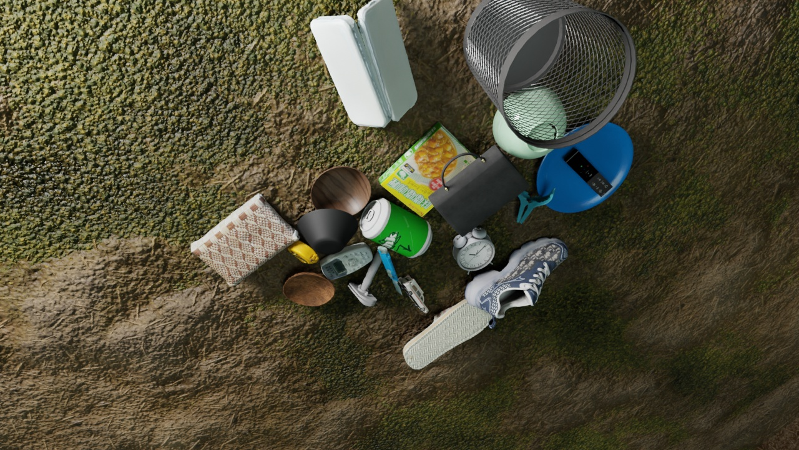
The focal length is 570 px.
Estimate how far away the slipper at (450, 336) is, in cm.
142.6
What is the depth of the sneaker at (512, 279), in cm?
133.2
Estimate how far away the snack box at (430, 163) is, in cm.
115.9
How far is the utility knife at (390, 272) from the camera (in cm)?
126.2
